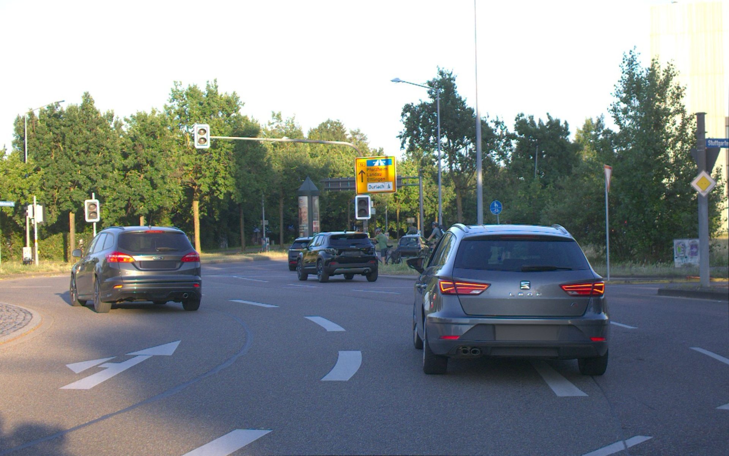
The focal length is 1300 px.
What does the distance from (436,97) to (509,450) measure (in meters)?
68.2

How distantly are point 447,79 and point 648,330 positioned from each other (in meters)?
60.3

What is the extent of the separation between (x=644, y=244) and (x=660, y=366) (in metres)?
36.0

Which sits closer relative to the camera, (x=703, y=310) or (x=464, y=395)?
(x=464, y=395)

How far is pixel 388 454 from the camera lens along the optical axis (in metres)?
8.18

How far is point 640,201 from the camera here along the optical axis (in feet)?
152

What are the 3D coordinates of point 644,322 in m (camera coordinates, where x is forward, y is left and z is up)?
(18.92, -4.12, -1.44)

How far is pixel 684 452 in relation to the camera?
27.2 feet

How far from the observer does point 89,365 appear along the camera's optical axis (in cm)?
1322

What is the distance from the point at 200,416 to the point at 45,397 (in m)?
1.76

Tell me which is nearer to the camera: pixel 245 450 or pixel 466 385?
pixel 245 450

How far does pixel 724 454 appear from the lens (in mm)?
8110

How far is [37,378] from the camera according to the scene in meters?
12.1

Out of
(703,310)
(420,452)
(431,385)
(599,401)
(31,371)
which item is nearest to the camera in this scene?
(420,452)

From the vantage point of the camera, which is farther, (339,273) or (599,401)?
(339,273)

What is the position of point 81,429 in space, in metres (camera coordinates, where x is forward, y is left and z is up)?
(9.18, 1.98, -1.45)

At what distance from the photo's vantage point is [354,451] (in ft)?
27.1

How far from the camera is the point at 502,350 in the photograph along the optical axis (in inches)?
432

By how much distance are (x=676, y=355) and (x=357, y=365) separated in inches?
145

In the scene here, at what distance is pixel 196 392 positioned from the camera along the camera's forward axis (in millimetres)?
11137

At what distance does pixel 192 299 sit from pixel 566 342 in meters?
12.0

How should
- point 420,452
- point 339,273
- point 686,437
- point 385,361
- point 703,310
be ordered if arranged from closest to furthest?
1. point 420,452
2. point 686,437
3. point 385,361
4. point 703,310
5. point 339,273

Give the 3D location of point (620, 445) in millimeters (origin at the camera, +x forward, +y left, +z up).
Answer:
(8545, -1701, -1447)
